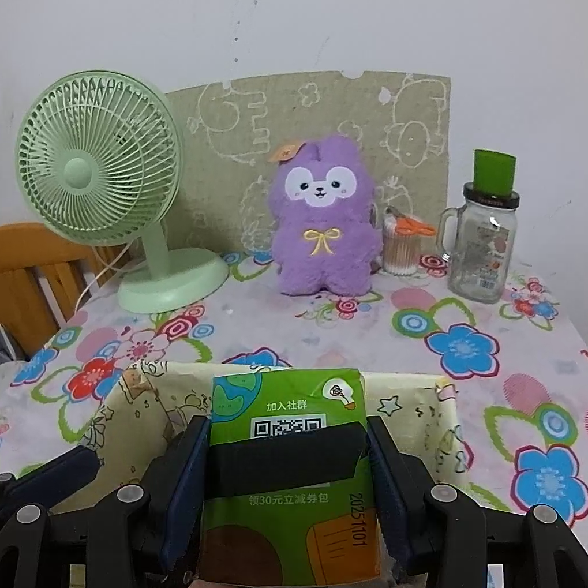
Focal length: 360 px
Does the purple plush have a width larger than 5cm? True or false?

true

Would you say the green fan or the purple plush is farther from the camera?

the purple plush

